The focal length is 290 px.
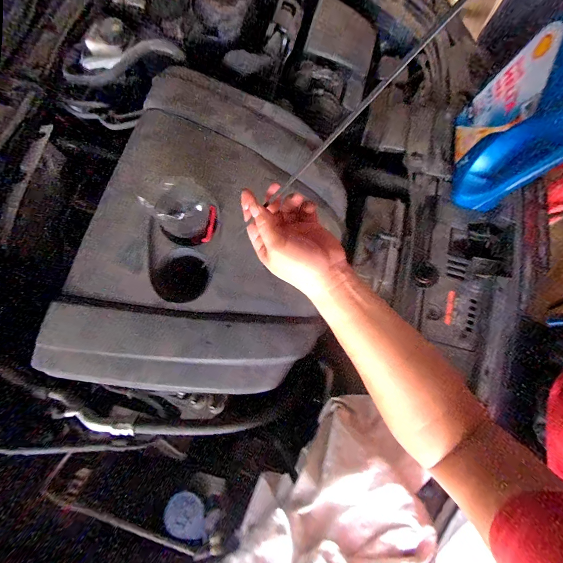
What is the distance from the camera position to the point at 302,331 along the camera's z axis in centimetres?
48.6

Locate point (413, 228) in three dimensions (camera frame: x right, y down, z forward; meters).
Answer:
(0.276, -0.111, 0.594)

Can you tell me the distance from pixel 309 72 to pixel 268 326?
573 millimetres

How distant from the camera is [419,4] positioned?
2.424 ft

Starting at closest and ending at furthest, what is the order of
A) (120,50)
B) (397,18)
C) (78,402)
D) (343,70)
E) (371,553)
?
(371,553) → (78,402) → (120,50) → (343,70) → (397,18)

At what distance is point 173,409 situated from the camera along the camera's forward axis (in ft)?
1.595

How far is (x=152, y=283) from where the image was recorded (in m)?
0.445

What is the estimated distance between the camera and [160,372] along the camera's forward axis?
42.1cm

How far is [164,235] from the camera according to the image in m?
0.458

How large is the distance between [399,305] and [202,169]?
0.435m

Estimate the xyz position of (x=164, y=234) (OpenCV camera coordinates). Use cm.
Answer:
(-18.8, -7.6, 45.7)

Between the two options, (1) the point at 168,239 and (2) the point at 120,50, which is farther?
(2) the point at 120,50

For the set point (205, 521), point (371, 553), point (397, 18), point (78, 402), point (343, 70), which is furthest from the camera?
point (397, 18)

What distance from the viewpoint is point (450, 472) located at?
10.91 inches

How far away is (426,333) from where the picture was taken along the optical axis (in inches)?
20.95

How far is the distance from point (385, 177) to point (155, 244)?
0.483m

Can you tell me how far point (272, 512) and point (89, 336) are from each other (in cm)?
36.6

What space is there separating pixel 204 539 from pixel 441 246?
26.01 inches

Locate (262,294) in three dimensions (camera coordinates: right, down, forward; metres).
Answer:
(-0.031, 0.022, 0.483)

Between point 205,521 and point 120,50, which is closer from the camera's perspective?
point 205,521

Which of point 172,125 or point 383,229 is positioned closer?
point 172,125

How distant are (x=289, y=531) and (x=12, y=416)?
472 millimetres

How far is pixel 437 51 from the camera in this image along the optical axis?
706 mm
